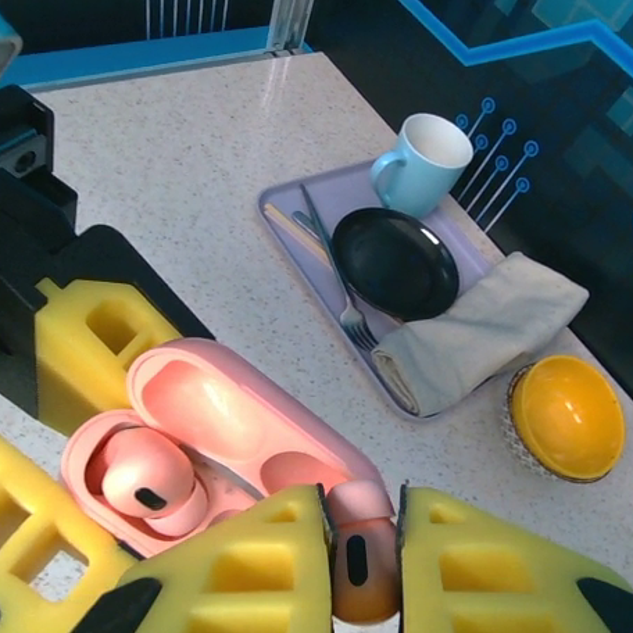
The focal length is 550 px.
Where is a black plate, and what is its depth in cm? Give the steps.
Pixel: (394, 263)
Opposite edges: (338, 222), (452, 305)
Span in the image = sqrt((452 - 338)^2 + (305 - 222)^2) = 141 px
Real span: about 15.0 cm
Depth = focal length * real span / span in the image = 550 * 15.0 / 141 = 58.5 cm
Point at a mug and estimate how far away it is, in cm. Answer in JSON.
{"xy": [419, 152], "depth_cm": 61.8}
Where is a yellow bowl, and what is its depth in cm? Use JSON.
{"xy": [569, 415], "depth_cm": 52.3}
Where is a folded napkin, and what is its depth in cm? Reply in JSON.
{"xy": [483, 326], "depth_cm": 55.3}
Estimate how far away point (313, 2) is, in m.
0.78
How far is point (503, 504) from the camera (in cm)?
50.2
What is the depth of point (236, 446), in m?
0.11
